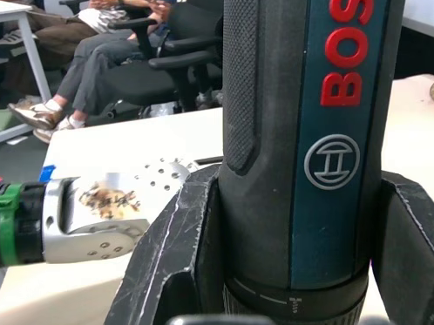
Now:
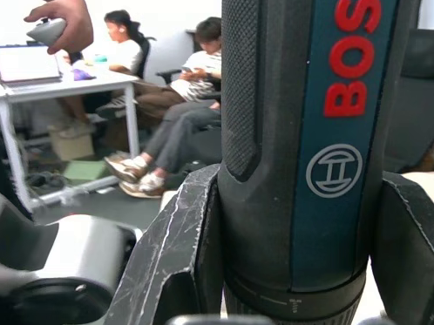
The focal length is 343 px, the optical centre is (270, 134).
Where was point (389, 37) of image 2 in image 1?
on the gripper
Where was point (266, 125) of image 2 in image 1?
moved
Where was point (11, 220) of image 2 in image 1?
out of view
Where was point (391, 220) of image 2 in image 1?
on the gripper
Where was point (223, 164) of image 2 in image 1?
on the gripper
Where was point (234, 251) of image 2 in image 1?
on the gripper
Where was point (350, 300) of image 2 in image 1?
on the gripper
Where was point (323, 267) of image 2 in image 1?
on the gripper
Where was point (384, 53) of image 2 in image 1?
on the gripper
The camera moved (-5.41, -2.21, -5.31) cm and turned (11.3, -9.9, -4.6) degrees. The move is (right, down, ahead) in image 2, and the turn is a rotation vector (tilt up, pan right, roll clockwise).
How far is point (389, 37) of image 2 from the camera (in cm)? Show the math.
Same point in image 1: it moves with the camera, so can't triangulate
Depth by eye ≈ 6.0 cm
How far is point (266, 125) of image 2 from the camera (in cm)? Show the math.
Same point in image 1: it moved, so can't triangulate
Depth by eye ≈ 6.1 cm
